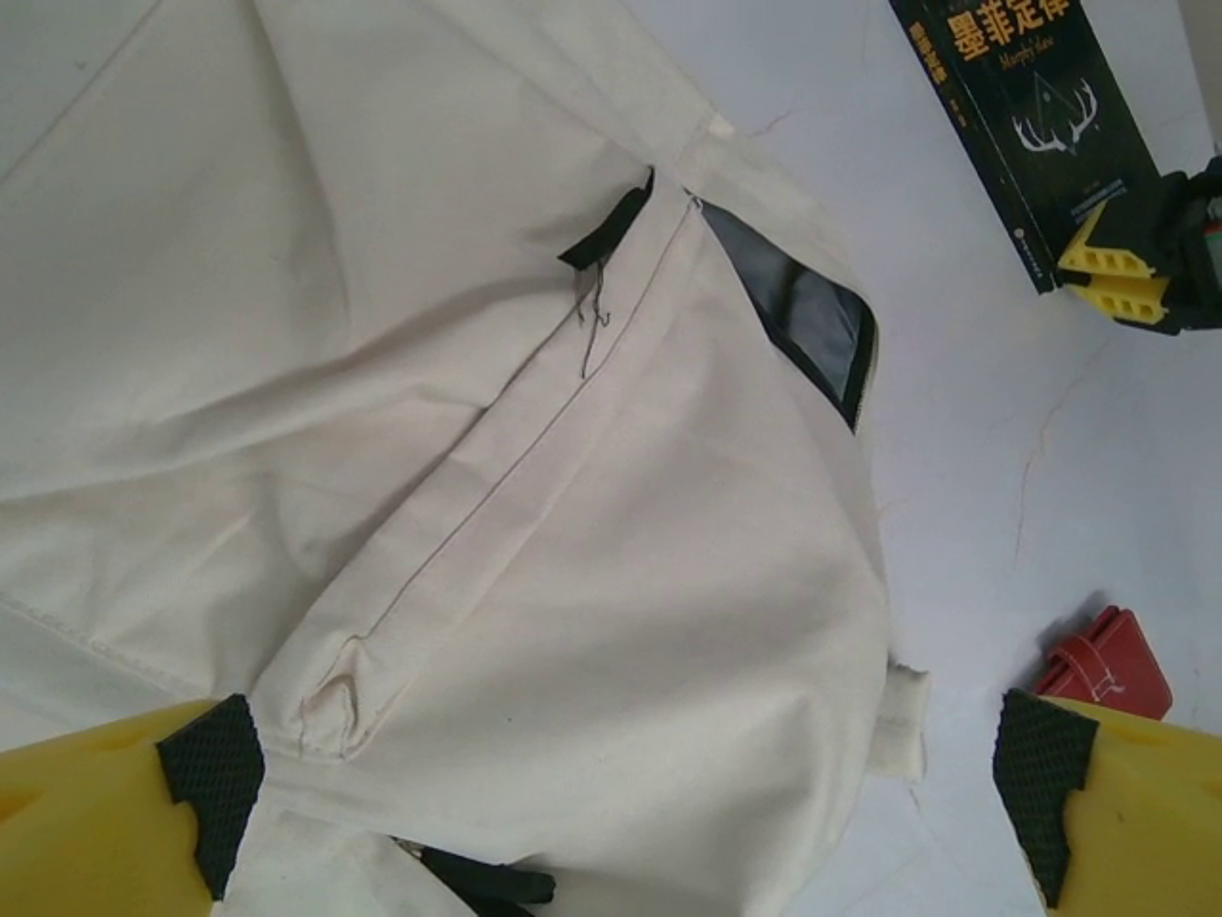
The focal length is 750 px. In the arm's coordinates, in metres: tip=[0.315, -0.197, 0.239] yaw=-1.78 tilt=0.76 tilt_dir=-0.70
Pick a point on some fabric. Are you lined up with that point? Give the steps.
Fabric: at (571, 478)
Spot straight below the gripper: (422, 652)
Gap right in the image ≈ 0.053 m
Gap up in the image ≈ 0.060 m
Image right, in the arm's axes = (cos(yaw), sin(yaw)) = (cos(-1.78), sin(-1.78)) = (-0.208, -0.978)
Image up, in the arm's axes = (-sin(yaw), cos(yaw)) = (0.978, -0.208)
Move = gap right × image right + gap up × image up = 0.053 × (-0.208, -0.978) + 0.060 × (0.978, -0.208) = (0.048, -0.064) m
Goal = tip + move = (0.315, -0.197) + (0.048, -0.064) = (0.363, -0.261) m
Length of the move = √(0.048² + (-0.064)²) = 0.080 m
Lined up (within 0.02 m)? 0.080 ≥ 0.02, so no
